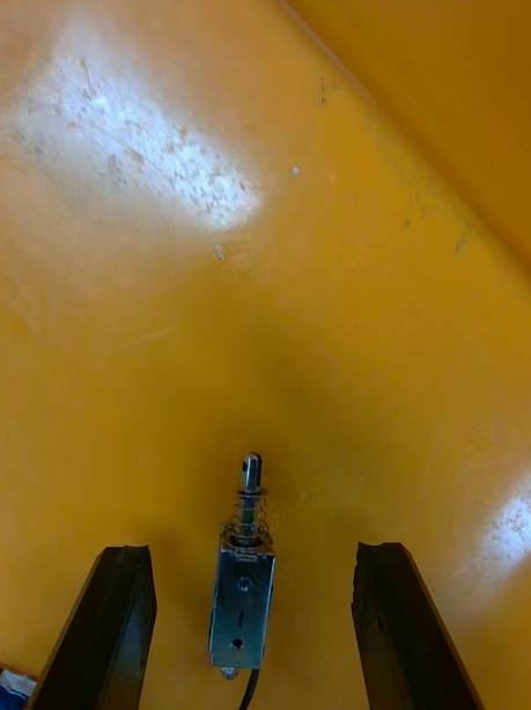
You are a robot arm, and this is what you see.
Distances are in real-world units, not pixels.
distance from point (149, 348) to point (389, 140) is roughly 83 mm
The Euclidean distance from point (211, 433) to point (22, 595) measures 67 mm.
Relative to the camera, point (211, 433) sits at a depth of 122 mm.
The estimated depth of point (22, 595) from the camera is 121 mm.
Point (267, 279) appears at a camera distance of 119 mm.
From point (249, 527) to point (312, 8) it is 129 mm.
